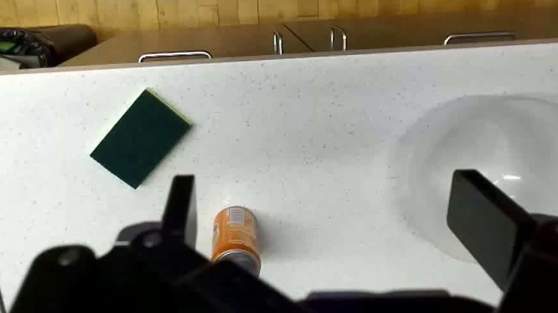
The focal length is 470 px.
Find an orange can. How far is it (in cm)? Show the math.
Position in the image: (234, 240)
Edges: (213, 239), (257, 241)
Span in the image = sqrt((257 - 213)**2 + (241 - 239)**2) = 44 px
Actual span ~ 5.2 cm
Distance = focal length * actual span / span in the image = 470 * 5.2 / 44 = 55.5 cm
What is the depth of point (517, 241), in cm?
12.5
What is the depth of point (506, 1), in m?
1.458
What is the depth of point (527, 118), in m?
0.578
